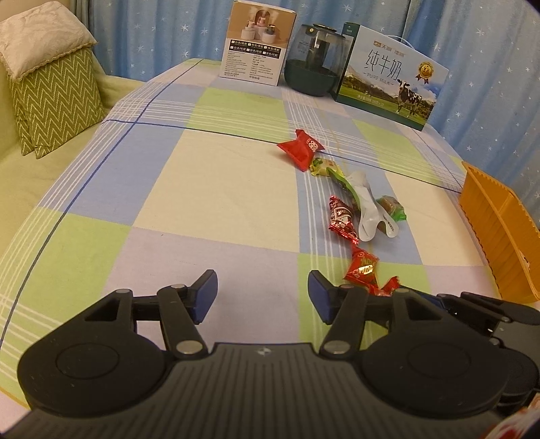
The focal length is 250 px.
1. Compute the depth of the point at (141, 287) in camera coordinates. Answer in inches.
6.4 inches
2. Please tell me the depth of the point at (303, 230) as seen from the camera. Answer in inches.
9.3 inches
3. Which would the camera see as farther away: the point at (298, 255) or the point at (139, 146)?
the point at (139, 146)
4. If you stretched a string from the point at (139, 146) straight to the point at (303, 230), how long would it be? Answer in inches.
8.5 inches
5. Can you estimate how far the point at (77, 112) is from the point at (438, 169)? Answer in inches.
46.7 inches
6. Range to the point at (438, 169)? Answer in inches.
16.5 inches
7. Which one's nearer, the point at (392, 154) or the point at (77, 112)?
the point at (392, 154)
